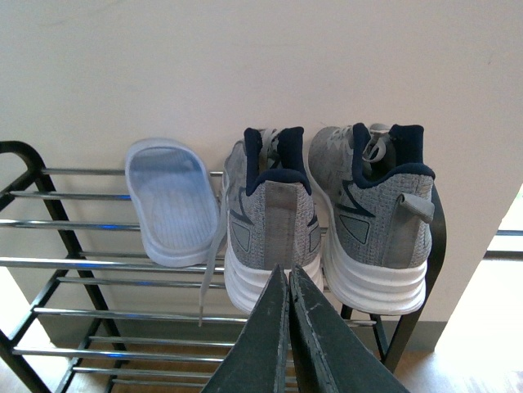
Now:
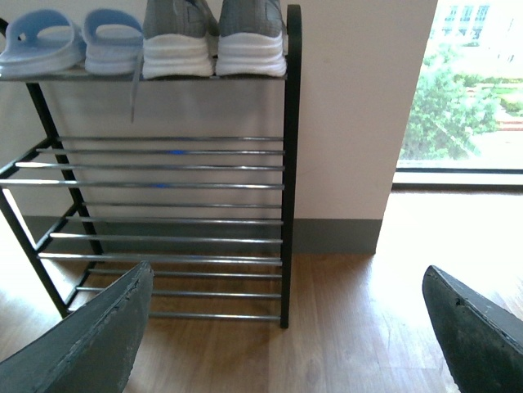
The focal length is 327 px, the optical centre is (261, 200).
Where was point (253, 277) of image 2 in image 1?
hidden
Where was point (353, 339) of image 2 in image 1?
hidden
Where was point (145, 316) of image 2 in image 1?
on the gripper
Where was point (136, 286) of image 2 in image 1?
on the gripper
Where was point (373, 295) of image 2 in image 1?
hidden
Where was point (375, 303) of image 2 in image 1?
hidden
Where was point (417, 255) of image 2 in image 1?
hidden
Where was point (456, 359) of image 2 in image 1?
on the gripper
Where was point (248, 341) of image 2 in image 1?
hidden
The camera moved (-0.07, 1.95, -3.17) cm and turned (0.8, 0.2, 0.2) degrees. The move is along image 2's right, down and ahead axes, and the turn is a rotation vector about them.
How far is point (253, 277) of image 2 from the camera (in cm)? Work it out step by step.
Same point in image 1: hidden, so can't triangulate
Estimated depth ≈ 81.2 cm
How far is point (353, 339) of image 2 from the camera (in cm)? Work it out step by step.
Same point in image 1: hidden, so can't triangulate
Estimated depth ≈ 68.2 cm
